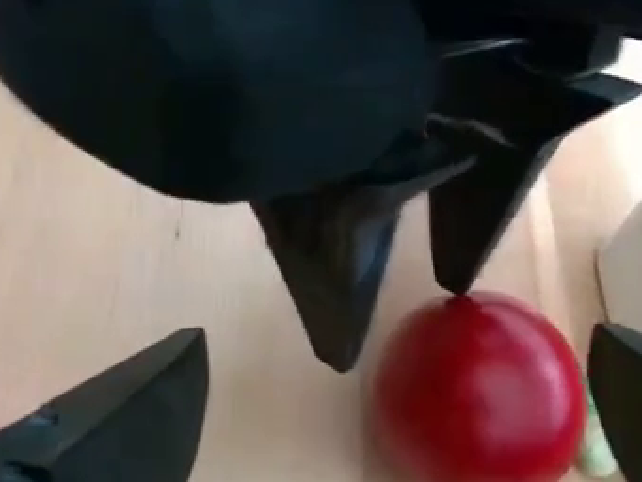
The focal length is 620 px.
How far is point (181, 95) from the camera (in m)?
0.07
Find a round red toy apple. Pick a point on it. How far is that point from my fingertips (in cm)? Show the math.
Where the fingertips would meet: pixel (392, 364), depth ~ 10.9 cm
Round red toy apple: pixel (477, 398), depth ~ 18.1 cm
Forward = object depth - fingertip depth = 18.1 - 10.9 = 7.2 cm
Right of the fingertips ~ 3.2 cm
Down from the fingertips ~ 2.2 cm
Distance = sqrt(forward**2 + right**2 + down**2) = sqrt(7.2**2 + 3.2**2 + 2.2**2) = 8.2 cm
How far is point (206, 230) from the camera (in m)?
0.25
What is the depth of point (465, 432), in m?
0.18
